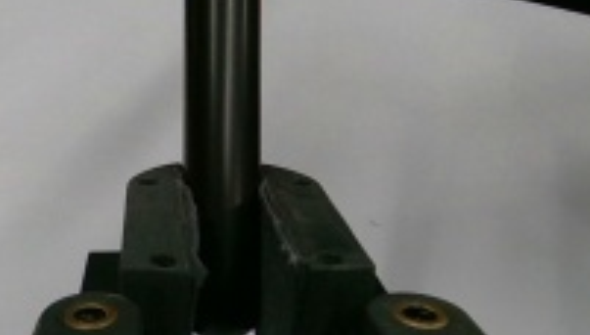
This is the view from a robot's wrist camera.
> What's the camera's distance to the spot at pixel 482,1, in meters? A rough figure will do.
About 0.49 m.
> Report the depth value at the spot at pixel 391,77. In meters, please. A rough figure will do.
It's 0.37 m away.
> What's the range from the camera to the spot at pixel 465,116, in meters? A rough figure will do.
Its depth is about 0.35 m.
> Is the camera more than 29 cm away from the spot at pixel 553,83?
Yes
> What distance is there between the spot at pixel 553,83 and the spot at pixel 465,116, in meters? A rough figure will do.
Approximately 0.08 m.
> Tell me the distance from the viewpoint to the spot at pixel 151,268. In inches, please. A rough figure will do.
That's 3 in.
